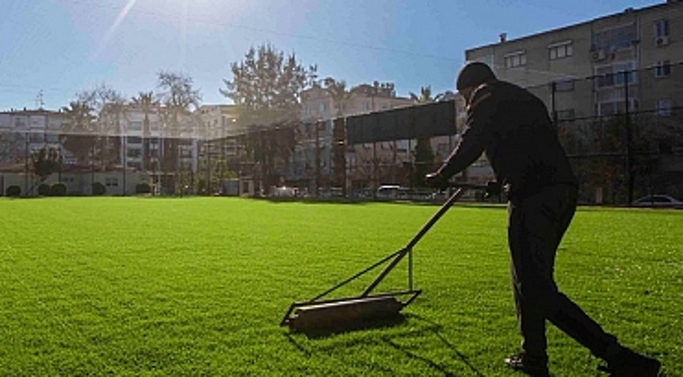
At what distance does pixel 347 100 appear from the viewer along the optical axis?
65414mm

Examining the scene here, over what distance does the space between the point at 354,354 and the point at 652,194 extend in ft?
77.5

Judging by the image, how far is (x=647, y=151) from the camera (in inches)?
966

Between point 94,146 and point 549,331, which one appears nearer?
point 549,331

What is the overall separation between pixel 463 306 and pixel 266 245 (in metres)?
4.87

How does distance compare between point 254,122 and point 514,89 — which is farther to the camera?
point 254,122

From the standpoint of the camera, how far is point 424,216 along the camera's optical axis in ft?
60.5

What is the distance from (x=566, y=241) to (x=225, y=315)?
721 cm

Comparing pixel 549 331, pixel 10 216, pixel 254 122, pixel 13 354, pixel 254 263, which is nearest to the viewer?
pixel 13 354

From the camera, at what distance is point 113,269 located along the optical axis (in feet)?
22.5

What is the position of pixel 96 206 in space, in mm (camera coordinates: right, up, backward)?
(-9911, -768, -23714)

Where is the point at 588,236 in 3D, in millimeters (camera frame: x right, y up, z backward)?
(4231, -813, -11666)

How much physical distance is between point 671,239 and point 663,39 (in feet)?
104

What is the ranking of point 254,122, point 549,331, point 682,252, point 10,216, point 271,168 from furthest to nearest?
1. point 254,122
2. point 271,168
3. point 10,216
4. point 682,252
5. point 549,331

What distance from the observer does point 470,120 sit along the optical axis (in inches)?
136

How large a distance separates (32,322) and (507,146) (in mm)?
3397

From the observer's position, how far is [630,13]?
131ft

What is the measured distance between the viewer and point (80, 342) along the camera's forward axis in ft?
12.2

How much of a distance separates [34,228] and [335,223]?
684cm

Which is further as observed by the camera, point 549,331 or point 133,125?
point 133,125

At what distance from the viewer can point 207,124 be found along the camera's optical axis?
5743 centimetres

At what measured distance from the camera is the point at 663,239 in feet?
36.5

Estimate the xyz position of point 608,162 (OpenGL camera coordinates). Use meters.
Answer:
(9.97, 1.04, -25.35)
